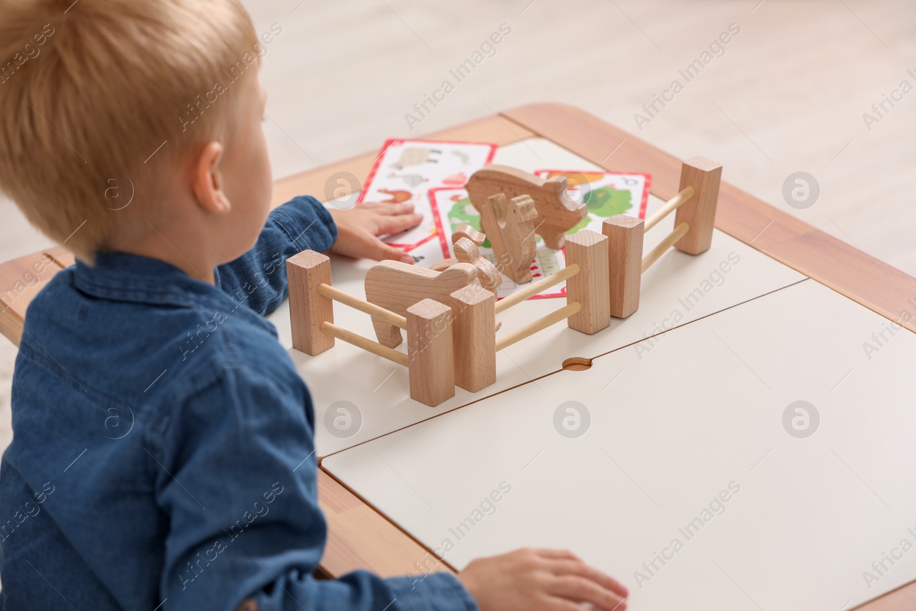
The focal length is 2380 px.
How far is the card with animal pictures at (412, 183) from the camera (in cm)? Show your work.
Edges: (487, 143), (408, 251)
Real size ≈ 11.5 cm
Apparent size = √((487 - 408)² + (251 - 143)²) = 134 px
Distance = focal length · real size / apparent size = 2380 · 11.5 / 134 = 204.3 cm
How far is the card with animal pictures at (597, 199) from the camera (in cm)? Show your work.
Edges: (534, 174), (651, 177)
Real size ≈ 9.8 cm
Apparent size = √((651 - 534)² + (177 - 174)²) = 117 px
Distance = focal length · real size / apparent size = 2380 · 9.8 / 117 = 199.4 cm
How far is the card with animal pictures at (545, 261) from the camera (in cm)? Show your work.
Edges: (432, 211), (565, 294)
Real size ≈ 12.8 cm
Apparent size = √((565 - 432)² + (294 - 211)²) = 157 px
Distance = focal length · real size / apparent size = 2380 · 12.8 / 157 = 194.0 cm
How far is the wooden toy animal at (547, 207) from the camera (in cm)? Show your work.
Edges: (478, 170), (578, 223)
Real size ≈ 9.1 cm
Apparent size = √((578 - 478)² + (223 - 170)²) = 113 px
Distance = focal length · real size / apparent size = 2380 · 9.1 / 113 = 191.7 cm
